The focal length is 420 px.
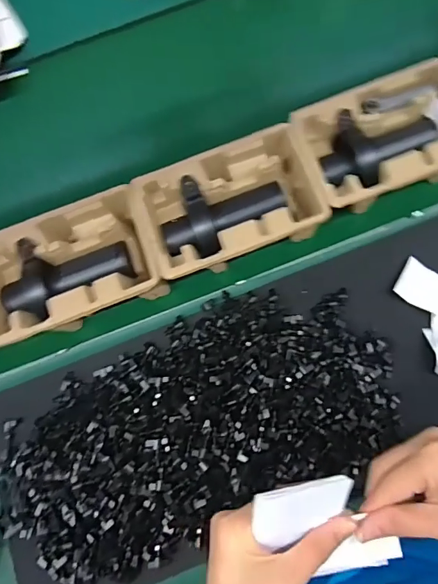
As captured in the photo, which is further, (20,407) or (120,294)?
(20,407)

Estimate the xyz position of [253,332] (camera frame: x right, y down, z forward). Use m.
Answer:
(0.049, 0.053, 0.572)

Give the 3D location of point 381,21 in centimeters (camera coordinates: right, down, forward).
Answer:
(34.6, -57.4, 84.0)

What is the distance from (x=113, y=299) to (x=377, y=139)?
40.8cm

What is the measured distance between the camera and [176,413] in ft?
1.79

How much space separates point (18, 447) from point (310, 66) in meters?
0.92

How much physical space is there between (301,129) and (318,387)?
0.34 metres

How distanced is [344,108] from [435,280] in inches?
10.56

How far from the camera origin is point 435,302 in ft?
1.84

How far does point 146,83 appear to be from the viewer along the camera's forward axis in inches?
36.13

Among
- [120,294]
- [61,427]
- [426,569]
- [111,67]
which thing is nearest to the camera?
[426,569]

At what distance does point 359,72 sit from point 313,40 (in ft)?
0.41

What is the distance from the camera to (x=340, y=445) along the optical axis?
53.1 cm

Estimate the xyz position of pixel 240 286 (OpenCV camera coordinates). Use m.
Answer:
(0.033, -0.010, 0.621)

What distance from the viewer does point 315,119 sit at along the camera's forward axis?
1.773 feet

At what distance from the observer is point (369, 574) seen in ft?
1.28

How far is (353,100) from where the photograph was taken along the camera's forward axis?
535mm

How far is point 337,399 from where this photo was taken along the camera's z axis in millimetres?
549

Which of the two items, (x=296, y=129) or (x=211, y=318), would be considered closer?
(x=296, y=129)

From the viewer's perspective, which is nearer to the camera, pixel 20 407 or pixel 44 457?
pixel 44 457

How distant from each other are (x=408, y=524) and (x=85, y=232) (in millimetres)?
483

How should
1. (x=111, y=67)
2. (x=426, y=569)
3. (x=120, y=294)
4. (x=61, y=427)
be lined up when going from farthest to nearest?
(x=111, y=67)
(x=61, y=427)
(x=120, y=294)
(x=426, y=569)

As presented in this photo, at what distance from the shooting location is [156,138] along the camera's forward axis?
3.256 feet
